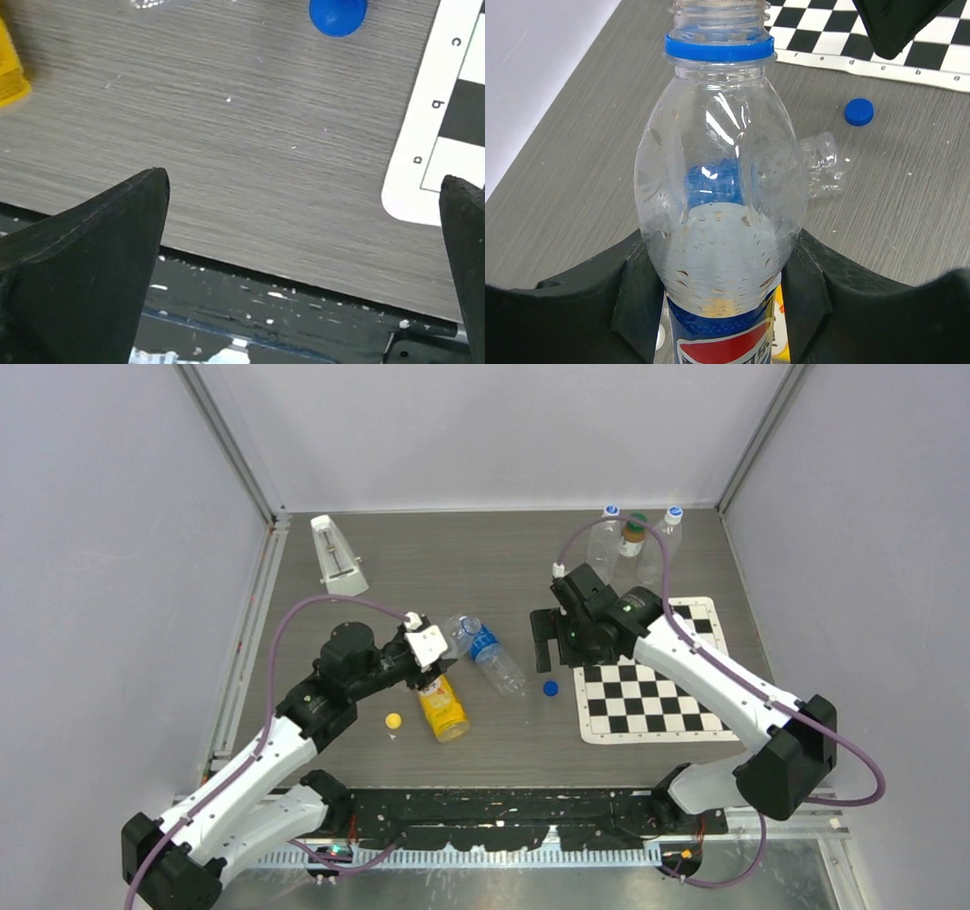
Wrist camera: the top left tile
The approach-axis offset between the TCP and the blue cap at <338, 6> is 12.6 cm.
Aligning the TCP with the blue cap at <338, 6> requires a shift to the right.
